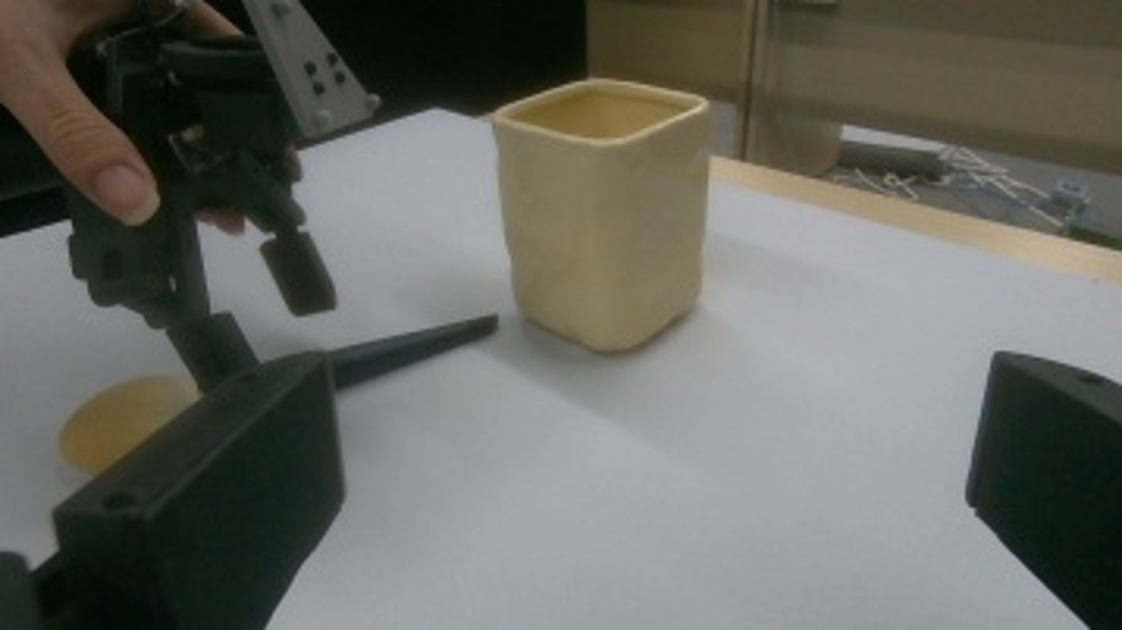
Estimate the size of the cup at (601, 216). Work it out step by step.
Actual size ≈ 13.9 cm
Edge pixels: (601, 79), (601, 349)
Size in pixels = 349 − 79 = 270 px
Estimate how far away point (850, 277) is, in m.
0.389
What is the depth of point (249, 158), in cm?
26.2
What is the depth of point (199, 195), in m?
0.256
